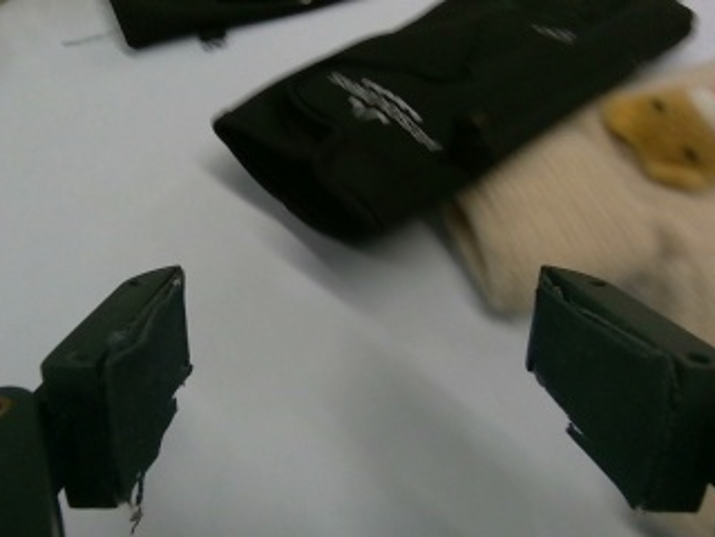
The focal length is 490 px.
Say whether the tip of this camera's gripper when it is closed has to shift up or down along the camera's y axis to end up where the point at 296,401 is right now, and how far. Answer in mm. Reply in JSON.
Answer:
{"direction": "down", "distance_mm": 33}

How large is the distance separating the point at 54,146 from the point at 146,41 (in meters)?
0.071

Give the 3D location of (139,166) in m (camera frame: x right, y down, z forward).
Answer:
(-0.088, -0.041, 0.189)

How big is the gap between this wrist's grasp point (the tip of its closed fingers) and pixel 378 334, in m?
0.044

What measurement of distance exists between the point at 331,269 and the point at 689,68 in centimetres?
17.4

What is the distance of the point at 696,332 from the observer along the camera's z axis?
132 millimetres

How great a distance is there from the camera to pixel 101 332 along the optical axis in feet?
0.227

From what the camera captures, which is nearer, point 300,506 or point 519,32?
point 300,506

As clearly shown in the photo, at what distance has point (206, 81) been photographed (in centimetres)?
21.6

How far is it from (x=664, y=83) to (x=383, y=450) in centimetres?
18.1

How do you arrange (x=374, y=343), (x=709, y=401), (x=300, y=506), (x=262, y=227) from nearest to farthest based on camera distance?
(x=709, y=401), (x=300, y=506), (x=374, y=343), (x=262, y=227)

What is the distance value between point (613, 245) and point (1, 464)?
15.4 cm

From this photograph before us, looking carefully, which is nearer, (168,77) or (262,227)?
(262,227)

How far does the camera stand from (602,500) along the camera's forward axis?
5.18 inches

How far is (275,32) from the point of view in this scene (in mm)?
234

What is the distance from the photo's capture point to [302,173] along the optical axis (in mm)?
155

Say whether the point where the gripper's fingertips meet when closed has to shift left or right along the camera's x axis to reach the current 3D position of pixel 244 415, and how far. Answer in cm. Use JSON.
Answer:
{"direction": "left", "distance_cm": 3.2}

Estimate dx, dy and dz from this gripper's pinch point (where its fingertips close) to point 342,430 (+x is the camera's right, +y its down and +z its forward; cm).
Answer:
(-0.4, 4.0, 2.6)

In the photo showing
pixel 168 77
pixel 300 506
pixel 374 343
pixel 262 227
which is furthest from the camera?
pixel 168 77

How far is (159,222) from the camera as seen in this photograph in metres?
0.174

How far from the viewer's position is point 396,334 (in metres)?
0.153

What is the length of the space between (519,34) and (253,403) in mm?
161

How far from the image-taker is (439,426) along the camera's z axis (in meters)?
0.140

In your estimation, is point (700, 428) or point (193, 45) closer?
point (700, 428)

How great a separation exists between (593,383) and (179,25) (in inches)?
9.22

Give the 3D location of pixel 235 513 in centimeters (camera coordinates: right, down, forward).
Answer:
(-3.3, 6.5, 12.7)

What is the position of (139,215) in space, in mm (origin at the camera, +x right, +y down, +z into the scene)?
(-82, -20, 176)
